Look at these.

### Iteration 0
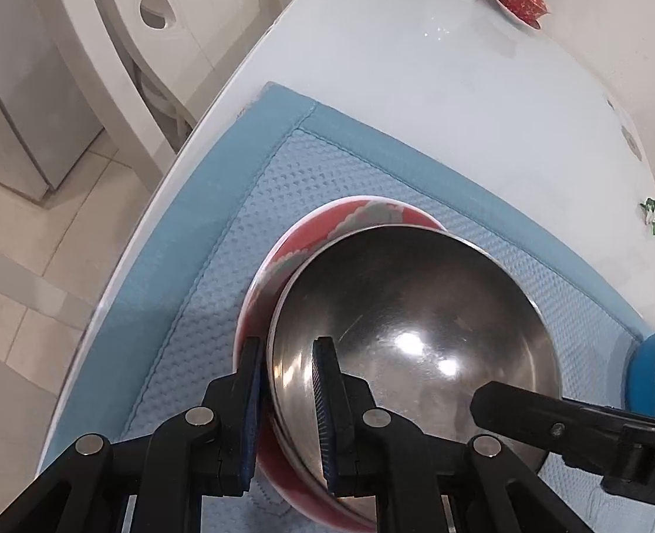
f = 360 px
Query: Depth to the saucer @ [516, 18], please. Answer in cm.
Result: 41.1
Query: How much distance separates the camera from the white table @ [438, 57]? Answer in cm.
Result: 30.2
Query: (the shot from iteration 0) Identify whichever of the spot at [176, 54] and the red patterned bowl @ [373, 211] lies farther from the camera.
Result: spot at [176, 54]

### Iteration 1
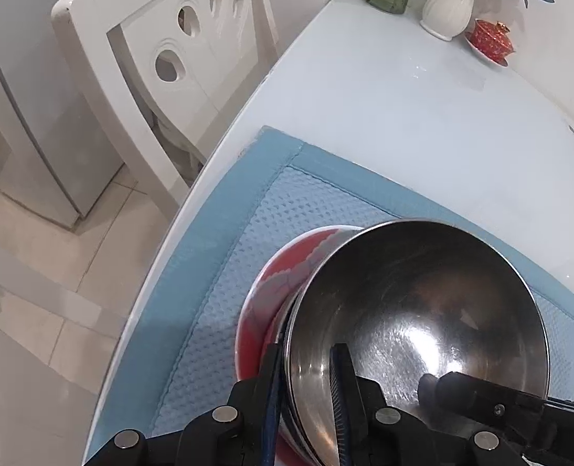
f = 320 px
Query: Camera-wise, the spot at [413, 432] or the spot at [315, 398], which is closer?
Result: spot at [413, 432]
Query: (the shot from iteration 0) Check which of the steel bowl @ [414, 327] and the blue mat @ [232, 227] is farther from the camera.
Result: blue mat
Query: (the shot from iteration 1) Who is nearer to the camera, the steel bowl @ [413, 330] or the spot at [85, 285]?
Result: steel bowl @ [413, 330]
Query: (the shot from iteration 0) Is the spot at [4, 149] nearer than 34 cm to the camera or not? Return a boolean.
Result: false
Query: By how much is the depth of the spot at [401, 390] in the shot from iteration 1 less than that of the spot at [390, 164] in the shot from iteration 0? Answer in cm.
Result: 8.1
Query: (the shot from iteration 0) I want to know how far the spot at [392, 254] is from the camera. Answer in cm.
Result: 13.2
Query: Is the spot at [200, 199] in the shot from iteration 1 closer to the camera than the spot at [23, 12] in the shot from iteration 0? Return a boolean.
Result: true
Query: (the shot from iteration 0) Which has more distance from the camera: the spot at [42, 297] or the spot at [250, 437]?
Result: spot at [42, 297]
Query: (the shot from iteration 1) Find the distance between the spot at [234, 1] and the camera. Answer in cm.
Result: 31.3
